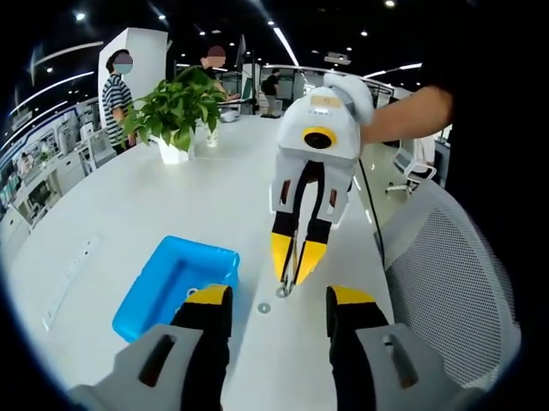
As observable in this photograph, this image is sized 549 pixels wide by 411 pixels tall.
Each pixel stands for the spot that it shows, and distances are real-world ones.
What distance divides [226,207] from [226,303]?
0.312 m

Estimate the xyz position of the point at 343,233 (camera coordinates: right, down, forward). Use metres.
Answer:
(0.129, 0.053, 0.333)

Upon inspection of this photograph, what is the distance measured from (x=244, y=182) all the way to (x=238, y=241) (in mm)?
212

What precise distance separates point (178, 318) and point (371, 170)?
2926 millimetres

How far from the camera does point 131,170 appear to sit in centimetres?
53.6

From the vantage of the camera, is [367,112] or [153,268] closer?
[367,112]

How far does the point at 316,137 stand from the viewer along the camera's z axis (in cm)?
13.3

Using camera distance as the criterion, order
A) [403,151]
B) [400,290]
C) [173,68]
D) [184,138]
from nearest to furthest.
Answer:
[400,290] < [184,138] < [403,151] < [173,68]

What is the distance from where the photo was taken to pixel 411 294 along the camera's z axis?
0.203 metres

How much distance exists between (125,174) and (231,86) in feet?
16.268

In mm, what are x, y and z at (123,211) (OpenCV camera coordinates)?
(-400, 12, 342)

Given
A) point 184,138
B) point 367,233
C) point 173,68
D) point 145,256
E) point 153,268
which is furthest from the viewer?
point 173,68

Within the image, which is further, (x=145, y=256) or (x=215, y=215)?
(x=215, y=215)

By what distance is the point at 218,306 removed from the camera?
3.17 inches

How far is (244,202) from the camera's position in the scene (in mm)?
402

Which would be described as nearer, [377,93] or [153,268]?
[153,268]

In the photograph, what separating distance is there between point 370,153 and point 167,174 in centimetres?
370.2

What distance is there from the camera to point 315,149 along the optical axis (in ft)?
0.507

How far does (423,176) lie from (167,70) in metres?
4.499

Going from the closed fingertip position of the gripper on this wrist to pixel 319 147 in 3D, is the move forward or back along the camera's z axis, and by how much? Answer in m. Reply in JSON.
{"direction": "forward", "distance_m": 0.028}

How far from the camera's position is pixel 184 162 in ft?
1.922

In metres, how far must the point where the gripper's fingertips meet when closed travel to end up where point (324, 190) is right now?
0.104

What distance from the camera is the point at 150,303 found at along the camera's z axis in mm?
176

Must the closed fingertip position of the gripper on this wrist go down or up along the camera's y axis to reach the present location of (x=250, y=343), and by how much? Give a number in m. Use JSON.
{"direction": "down", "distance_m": 0.105}

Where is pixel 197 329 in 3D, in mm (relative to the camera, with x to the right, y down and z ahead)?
(-35, 54, 61)

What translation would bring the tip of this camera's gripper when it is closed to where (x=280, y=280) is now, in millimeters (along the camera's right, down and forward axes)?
(0, 14, 52)

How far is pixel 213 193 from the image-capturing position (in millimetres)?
423
